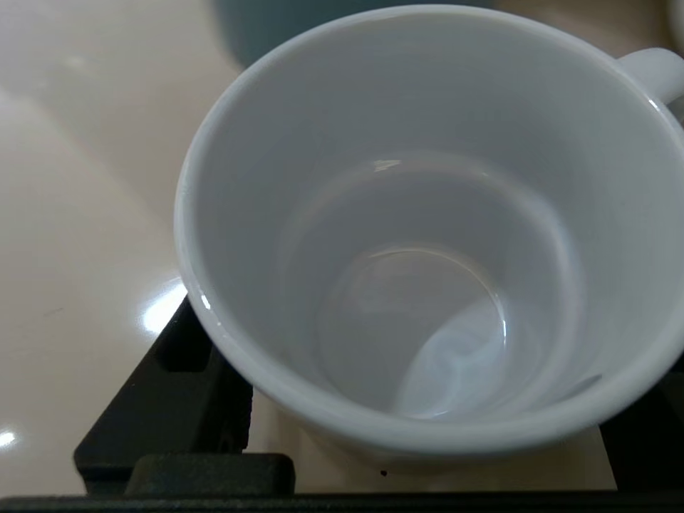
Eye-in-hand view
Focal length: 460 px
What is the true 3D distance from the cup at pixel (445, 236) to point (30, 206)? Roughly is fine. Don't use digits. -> Eleven centimetres.
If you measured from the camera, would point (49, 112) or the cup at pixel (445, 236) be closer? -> The cup at pixel (445, 236).
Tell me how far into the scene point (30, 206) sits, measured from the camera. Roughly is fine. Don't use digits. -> Thirteen centimetres.
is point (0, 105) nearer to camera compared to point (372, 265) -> No.
